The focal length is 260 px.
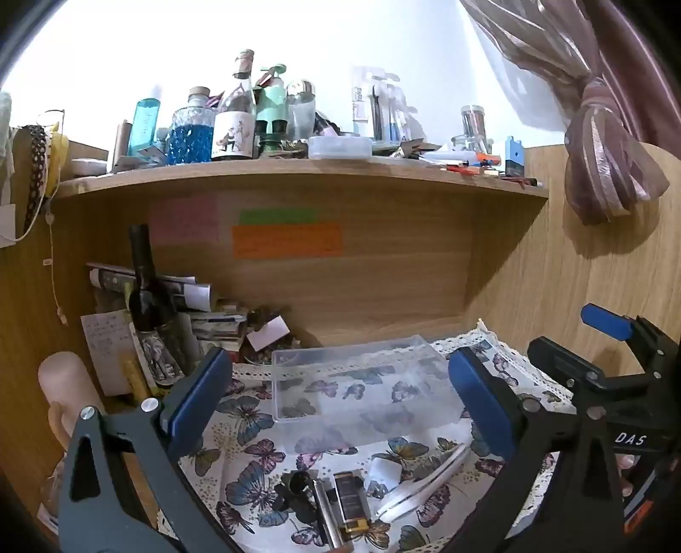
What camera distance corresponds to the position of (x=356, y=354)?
46.0 centimetres

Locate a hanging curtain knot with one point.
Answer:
(608,161)

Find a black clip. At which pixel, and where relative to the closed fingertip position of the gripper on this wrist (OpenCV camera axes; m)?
(298, 489), offset (-0.045, 0.199, 0.079)

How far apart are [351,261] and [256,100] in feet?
1.143

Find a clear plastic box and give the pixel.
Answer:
[362, 383]

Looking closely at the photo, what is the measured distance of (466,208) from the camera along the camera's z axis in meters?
0.539

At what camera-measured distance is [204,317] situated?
1.204 ft

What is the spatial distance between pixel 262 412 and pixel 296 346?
0.145 m

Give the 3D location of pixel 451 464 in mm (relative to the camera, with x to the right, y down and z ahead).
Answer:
(133, 227, 230)

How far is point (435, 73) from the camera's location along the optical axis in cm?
46.3

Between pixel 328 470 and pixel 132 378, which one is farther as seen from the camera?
pixel 132 378

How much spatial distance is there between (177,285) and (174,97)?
390mm

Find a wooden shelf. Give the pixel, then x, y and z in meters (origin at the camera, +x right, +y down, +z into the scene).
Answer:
[298, 170], at (-0.042, -0.104, 0.247)

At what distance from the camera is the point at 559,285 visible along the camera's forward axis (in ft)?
1.073

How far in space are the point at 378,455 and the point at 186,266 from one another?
1.480ft

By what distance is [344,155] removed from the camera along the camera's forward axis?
0.776 ft

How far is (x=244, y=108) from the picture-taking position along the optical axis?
9.79 inches

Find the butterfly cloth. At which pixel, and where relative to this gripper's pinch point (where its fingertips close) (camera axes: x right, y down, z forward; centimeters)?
(256, 459), offset (-10.5, 19.6, 12.4)

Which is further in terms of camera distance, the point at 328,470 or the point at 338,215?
the point at 338,215

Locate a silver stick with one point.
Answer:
(325,511)

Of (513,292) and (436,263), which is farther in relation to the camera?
(436,263)

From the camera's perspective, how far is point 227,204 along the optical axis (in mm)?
430

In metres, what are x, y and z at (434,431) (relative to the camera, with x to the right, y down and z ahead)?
(0.134, 0.222, 0.305)
